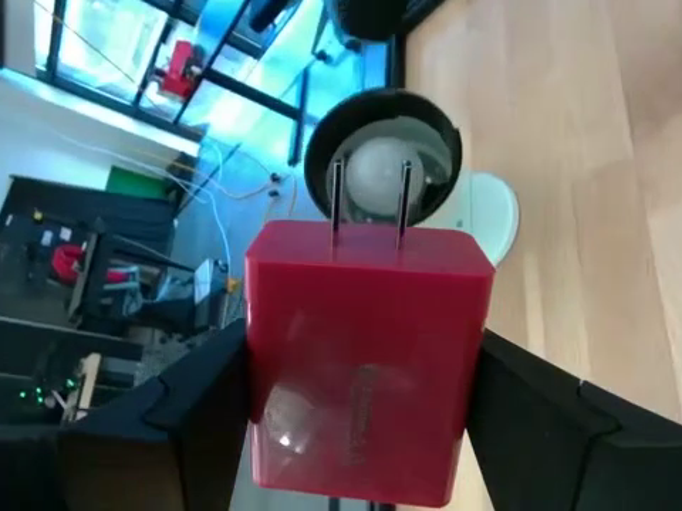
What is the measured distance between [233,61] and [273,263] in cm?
412.8

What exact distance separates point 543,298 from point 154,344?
11.282ft

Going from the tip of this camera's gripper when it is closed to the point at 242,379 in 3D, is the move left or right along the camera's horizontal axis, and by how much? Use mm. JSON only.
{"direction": "left", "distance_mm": 21}

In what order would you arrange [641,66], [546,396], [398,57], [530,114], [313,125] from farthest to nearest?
1. [313,125]
2. [398,57]
3. [530,114]
4. [641,66]
5. [546,396]

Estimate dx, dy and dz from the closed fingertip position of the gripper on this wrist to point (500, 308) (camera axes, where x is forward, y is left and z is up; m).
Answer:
(0.292, -0.133, -0.025)

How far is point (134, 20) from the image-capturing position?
11.922ft

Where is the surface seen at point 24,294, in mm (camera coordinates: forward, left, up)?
(3272, 2381, -294)

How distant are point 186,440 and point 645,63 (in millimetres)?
421

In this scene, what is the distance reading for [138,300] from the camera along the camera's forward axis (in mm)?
3354

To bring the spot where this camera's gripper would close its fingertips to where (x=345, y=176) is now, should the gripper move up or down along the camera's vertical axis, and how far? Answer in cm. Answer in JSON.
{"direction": "up", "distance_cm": 8.1}

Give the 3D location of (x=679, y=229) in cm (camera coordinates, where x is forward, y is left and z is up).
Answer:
(30.9, -21.7, 1.7)

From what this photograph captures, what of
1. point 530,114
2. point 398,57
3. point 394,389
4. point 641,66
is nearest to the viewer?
point 394,389

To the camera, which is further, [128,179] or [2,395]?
[128,179]

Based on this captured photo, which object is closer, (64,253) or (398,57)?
(398,57)

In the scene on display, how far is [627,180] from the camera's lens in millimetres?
344

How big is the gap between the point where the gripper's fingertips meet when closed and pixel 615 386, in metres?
0.277

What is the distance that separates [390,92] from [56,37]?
456.2cm

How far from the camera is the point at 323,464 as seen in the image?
0.098 metres

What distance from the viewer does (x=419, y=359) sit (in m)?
0.089

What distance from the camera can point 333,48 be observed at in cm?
290.4

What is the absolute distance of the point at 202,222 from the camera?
430.3cm

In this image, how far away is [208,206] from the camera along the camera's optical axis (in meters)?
4.253

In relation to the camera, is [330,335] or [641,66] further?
[641,66]

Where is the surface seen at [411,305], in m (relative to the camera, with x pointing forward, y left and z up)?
(0.086, -0.013, -0.009)

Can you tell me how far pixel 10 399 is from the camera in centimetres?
300.3

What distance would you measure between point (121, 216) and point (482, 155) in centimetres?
443.5

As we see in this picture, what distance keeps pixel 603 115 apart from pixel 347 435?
37.5cm
